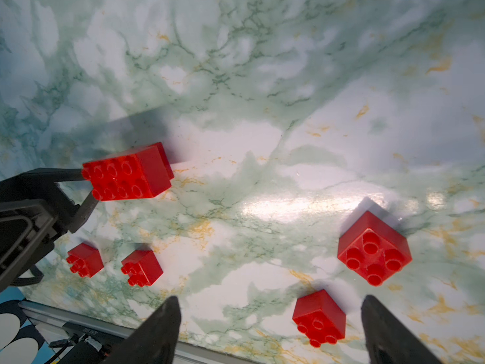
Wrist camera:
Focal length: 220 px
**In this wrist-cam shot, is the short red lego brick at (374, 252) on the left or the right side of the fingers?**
right

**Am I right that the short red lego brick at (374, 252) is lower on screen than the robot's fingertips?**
no

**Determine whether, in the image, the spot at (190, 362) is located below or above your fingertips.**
below

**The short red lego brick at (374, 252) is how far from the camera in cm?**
13.1cm

